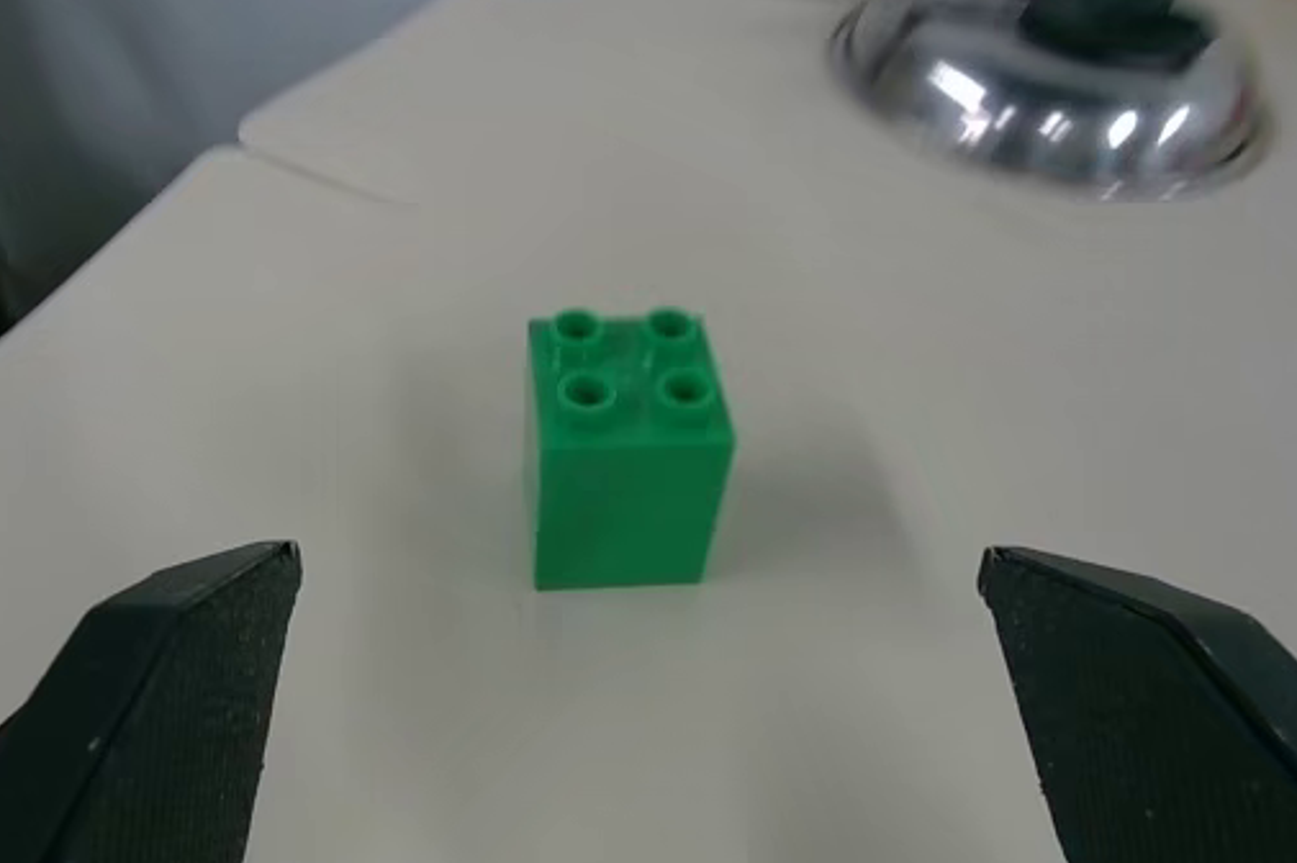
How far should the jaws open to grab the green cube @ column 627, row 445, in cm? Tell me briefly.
The green cube @ column 627, row 445 measures 3.1 cm across.
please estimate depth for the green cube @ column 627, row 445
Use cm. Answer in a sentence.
Relative to the camera, the green cube @ column 627, row 445 sits at a depth of 16.0 cm.
